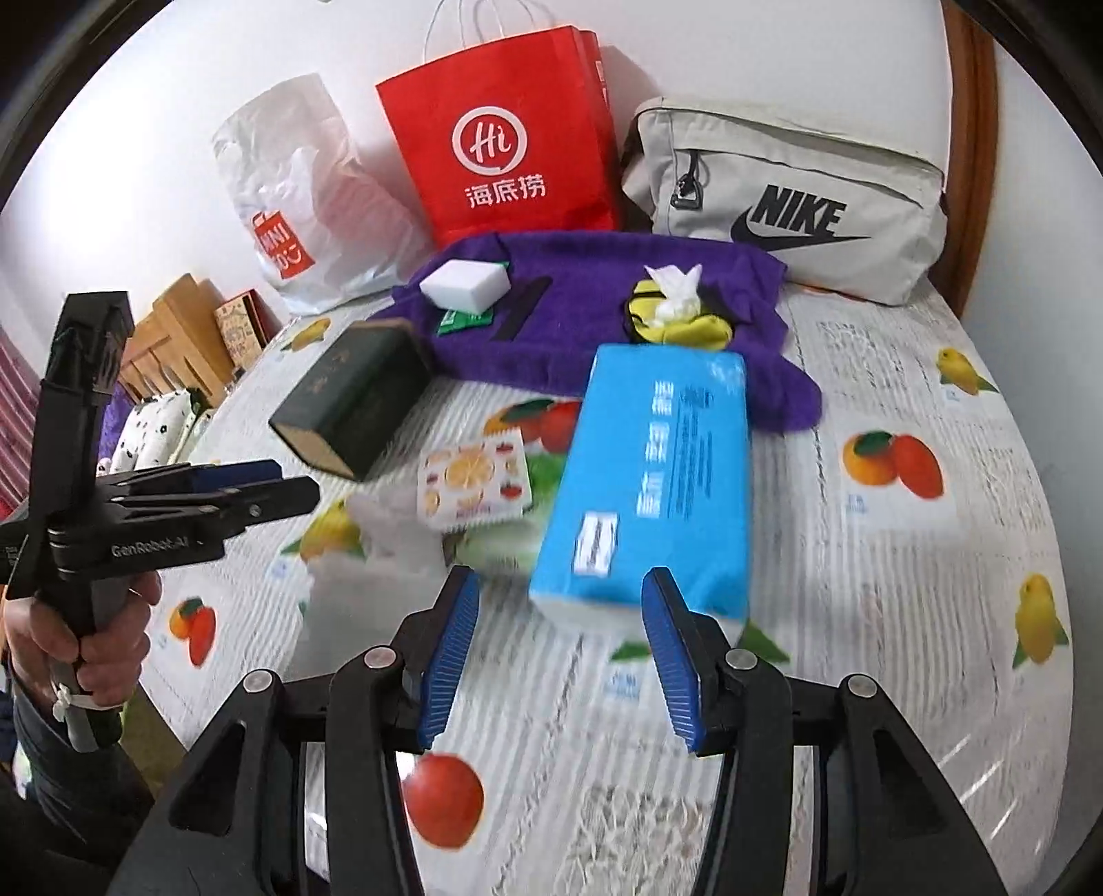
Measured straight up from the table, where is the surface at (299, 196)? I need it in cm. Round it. 18 centimeters
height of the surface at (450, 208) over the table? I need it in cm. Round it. 8 centimeters
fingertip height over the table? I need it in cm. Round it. 9 centimeters
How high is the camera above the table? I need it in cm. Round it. 21 centimeters
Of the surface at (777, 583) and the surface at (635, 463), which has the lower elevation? the surface at (777, 583)
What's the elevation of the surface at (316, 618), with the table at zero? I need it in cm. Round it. 2 centimeters
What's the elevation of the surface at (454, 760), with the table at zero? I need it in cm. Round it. 0 centimeters
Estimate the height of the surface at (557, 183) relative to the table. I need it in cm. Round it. 9 centimeters
